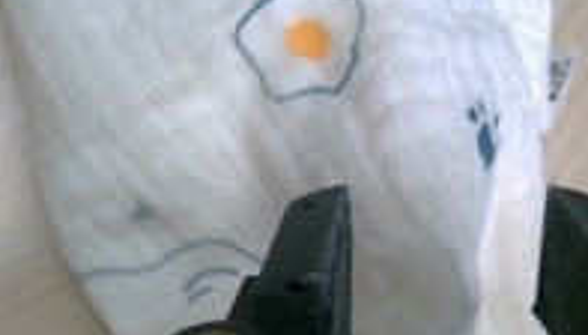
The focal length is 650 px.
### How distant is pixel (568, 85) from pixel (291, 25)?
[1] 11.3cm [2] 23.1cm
1

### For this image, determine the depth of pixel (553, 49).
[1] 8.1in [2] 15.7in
1

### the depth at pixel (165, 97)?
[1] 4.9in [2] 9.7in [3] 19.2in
1

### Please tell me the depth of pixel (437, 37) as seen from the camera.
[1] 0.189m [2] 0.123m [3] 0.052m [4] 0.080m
2

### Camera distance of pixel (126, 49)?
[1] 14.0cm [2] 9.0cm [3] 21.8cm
1

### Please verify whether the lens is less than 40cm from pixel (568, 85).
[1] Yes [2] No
1

